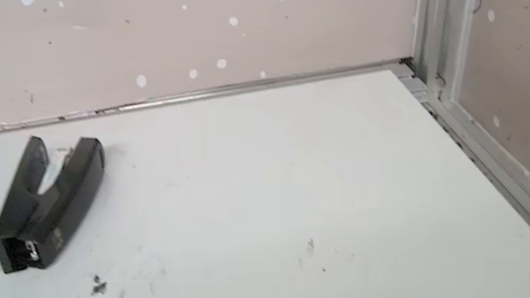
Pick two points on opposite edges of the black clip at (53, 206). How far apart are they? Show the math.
Real span: about 4.8 cm
Edges: (9, 189), (82, 218)
Span in pixels = sqrt((82 - 9)^2 + (218 - 189)^2) = 79 px
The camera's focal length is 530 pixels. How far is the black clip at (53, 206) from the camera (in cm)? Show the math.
Depth = focal length * real span / span in pixels = 530 * 4.8 / 79 = 32.2 cm
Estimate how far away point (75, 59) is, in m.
0.480
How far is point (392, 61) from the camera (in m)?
0.542
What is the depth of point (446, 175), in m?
0.369
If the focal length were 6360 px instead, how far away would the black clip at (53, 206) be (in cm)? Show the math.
Depth = focal length * real span / span in pixels = 6360 * 4.8 / 79 = 386.4 cm
